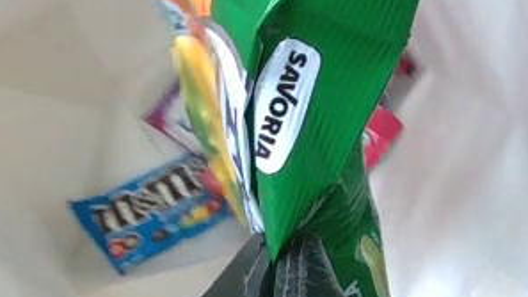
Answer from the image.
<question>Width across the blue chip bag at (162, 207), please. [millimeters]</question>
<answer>51 millimeters</answer>
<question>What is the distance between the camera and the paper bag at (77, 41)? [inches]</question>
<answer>16.3 inches</answer>
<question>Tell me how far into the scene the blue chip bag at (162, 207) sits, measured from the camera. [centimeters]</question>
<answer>46.5 centimeters</answer>
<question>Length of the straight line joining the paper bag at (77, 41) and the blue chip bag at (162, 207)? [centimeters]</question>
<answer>12.0 centimeters</answer>
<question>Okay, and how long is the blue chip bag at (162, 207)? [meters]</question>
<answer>0.082 meters</answer>
